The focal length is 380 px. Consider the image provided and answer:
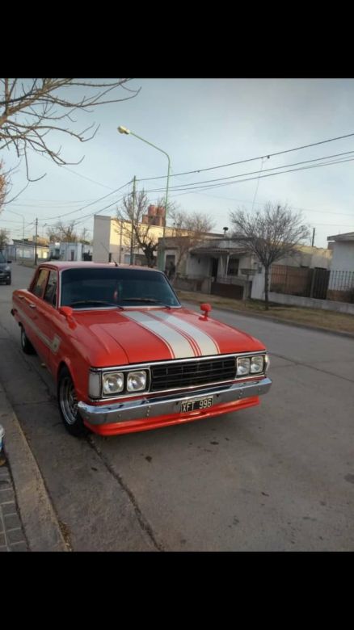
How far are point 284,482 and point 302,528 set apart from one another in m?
0.54

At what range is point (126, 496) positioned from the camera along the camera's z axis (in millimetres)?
2715

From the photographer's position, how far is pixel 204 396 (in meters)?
3.30

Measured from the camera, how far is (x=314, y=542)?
7.74 feet

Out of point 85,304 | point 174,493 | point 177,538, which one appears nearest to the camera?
point 177,538

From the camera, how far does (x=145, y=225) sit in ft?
110

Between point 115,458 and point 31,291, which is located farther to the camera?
point 31,291

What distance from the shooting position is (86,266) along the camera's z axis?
4.65m

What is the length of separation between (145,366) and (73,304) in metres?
1.58

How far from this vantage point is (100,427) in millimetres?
2951

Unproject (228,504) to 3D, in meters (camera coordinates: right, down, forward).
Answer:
(0.36, 1.34, 2.68)

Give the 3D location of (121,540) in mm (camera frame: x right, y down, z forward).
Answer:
(-331, 1350, 2270)

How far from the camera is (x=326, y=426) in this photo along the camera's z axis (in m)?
4.18

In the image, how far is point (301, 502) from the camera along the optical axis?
9.04 ft

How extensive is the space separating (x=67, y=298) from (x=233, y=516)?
2798 millimetres

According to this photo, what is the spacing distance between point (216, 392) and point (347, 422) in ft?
6.34

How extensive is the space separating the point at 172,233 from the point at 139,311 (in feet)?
103

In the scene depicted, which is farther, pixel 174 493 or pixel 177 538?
pixel 174 493

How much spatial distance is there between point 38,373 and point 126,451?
102 inches

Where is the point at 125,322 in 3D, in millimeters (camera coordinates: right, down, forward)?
(-491, 73, 3631)

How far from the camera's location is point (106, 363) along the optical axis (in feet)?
9.42

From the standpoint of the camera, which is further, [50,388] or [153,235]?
[153,235]

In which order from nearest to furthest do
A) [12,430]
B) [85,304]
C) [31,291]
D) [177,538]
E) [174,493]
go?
[177,538], [174,493], [12,430], [85,304], [31,291]
